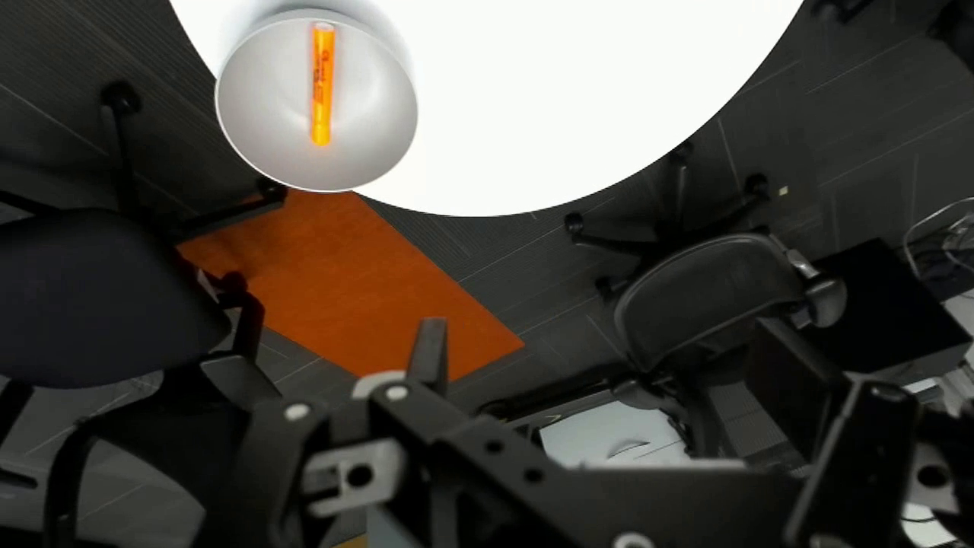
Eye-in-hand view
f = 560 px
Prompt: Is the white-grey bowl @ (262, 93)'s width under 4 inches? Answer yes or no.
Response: No.

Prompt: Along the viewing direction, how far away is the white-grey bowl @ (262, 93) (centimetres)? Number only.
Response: 51.6

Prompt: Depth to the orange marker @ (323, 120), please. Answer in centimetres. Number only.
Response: 55.3

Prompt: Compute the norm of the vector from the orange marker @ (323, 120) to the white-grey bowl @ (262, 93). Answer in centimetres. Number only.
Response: 6.0

